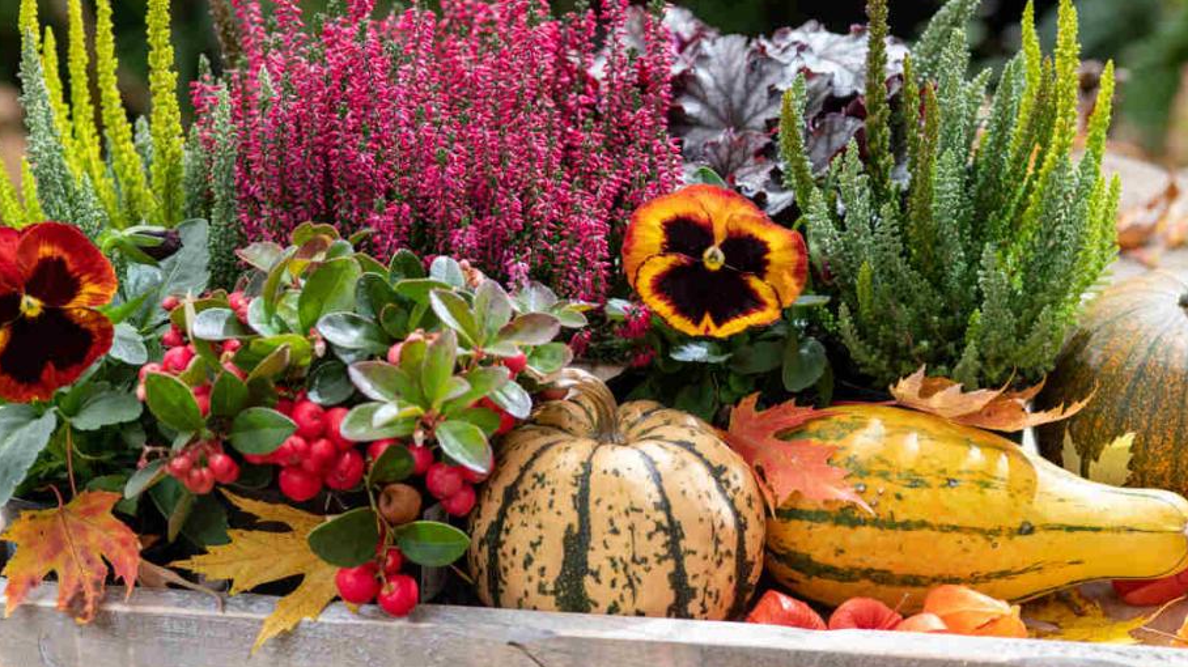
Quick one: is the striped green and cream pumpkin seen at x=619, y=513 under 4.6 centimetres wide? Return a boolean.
False
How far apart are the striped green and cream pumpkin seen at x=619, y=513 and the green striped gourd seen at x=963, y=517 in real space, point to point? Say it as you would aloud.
Fourteen centimetres
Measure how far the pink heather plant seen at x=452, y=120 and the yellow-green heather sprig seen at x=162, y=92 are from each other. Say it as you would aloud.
Twelve centimetres
